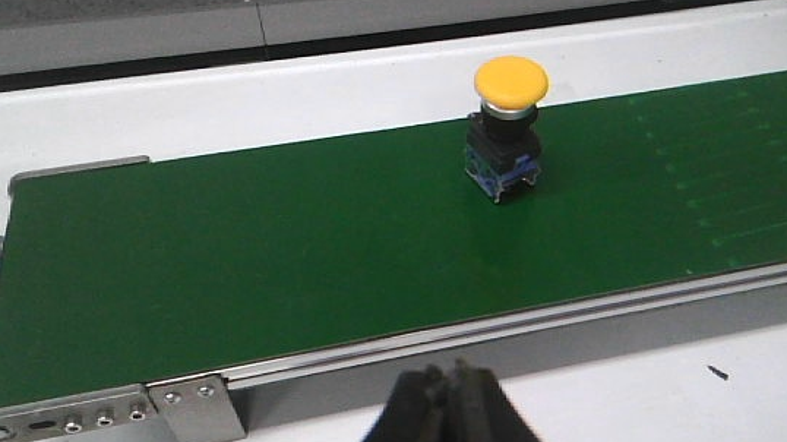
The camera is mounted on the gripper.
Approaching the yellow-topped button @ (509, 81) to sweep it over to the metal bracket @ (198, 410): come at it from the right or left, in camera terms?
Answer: right
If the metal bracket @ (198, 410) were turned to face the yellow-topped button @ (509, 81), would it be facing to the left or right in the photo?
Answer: right
